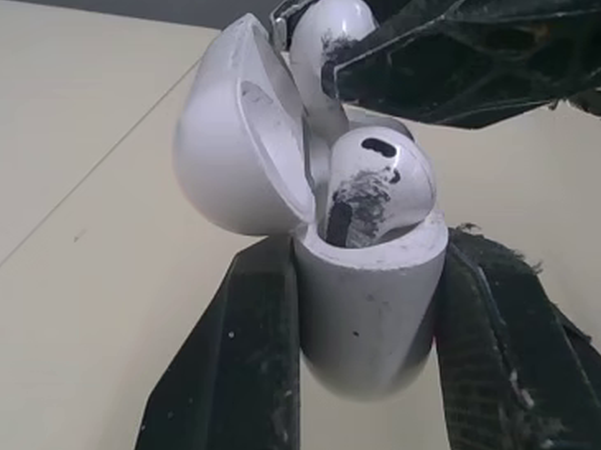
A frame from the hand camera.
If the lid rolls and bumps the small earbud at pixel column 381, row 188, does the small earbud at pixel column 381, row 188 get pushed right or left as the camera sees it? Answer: right
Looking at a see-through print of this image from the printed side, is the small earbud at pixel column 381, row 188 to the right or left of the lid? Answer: right
